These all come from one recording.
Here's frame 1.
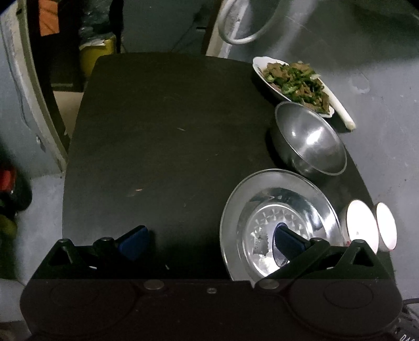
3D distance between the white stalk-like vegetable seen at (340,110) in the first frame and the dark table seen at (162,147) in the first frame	36.6 cm
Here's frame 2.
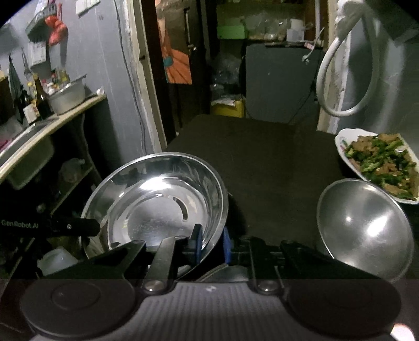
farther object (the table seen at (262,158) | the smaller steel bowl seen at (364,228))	The table
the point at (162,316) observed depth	4.1 cm
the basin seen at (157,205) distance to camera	22.3 cm
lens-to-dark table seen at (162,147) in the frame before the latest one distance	22.3 cm
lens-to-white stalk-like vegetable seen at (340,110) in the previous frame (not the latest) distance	33.3 cm
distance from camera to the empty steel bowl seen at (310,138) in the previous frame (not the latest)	27.2 cm
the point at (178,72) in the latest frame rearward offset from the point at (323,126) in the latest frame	80.7 cm
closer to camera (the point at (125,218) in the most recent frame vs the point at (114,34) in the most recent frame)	The point at (125,218) in the most recent frame
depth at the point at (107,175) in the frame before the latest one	18.7 cm
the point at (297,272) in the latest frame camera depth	6.2 cm
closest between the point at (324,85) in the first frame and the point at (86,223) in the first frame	The point at (86,223) in the first frame
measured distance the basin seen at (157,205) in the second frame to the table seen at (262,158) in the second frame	18.4 cm
